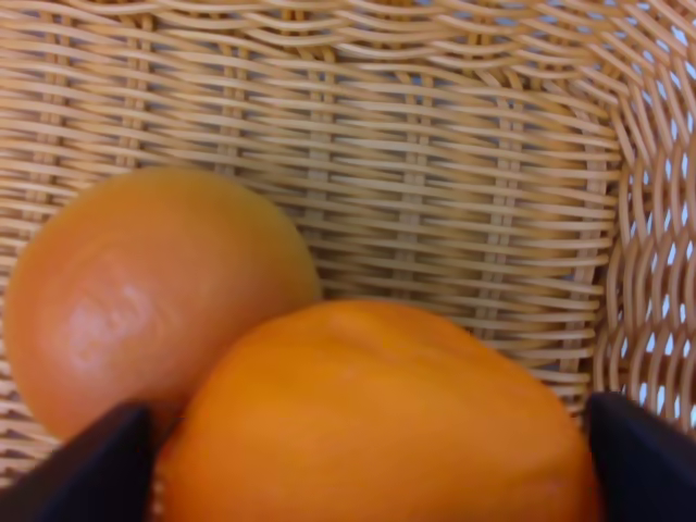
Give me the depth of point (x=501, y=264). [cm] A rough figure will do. 18 centimeters
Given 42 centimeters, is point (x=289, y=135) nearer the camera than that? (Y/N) Y
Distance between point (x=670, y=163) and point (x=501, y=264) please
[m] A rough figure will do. 0.05 meters
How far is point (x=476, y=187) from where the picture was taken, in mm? 178 millimeters
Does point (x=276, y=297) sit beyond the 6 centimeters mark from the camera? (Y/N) Y
